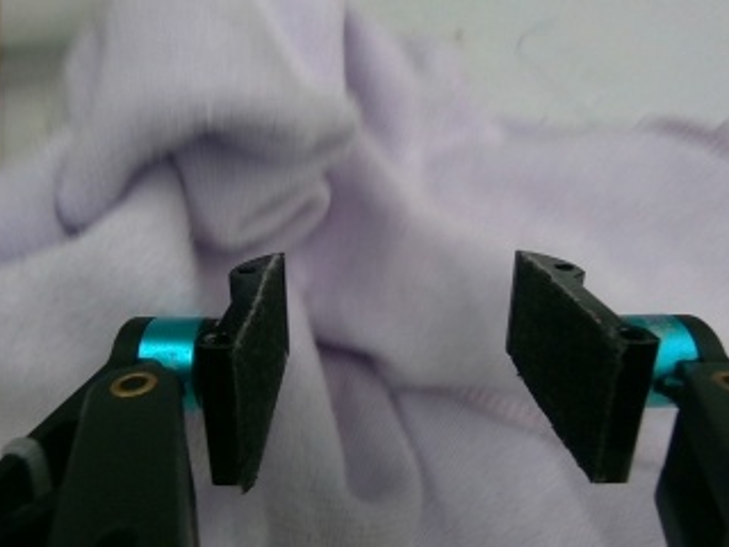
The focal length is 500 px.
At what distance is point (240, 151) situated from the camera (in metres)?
0.14

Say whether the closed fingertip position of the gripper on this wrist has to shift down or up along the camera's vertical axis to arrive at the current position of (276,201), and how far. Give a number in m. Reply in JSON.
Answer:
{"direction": "up", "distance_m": 0.029}

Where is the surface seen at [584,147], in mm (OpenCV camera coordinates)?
(99, -57, 225)

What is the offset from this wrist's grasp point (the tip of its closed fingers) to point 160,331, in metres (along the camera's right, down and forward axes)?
(-0.037, 0.003, -0.035)

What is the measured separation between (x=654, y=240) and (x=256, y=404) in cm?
18.6

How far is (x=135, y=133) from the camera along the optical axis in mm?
127

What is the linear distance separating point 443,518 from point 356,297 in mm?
74

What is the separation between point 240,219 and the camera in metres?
0.15

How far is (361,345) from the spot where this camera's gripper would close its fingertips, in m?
0.06

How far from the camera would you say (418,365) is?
6.60 inches

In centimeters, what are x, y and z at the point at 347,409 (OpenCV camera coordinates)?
(-0.6, 4.6, 17.0)

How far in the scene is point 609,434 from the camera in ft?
0.24

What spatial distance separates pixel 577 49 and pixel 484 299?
0.20 metres

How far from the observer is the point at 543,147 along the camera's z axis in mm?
233

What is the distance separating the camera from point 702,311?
18.3 cm

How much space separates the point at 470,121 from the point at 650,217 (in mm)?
93

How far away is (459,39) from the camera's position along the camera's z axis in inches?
11.93

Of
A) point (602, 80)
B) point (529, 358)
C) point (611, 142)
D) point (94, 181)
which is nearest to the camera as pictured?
point (529, 358)

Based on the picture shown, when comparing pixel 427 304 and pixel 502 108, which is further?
pixel 502 108

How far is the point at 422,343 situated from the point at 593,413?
94mm

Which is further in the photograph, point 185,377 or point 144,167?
point 144,167

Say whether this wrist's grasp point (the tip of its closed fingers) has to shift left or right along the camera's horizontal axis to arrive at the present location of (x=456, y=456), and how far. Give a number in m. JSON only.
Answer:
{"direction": "right", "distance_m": 0.023}

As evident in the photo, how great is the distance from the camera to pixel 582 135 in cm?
23.5

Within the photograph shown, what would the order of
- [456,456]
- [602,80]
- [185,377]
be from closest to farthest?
[185,377]
[456,456]
[602,80]

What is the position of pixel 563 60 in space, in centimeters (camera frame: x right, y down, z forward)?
(11.3, -12.1, 28.3)

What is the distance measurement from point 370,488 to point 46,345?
0.10 metres

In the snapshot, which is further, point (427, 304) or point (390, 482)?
point (427, 304)
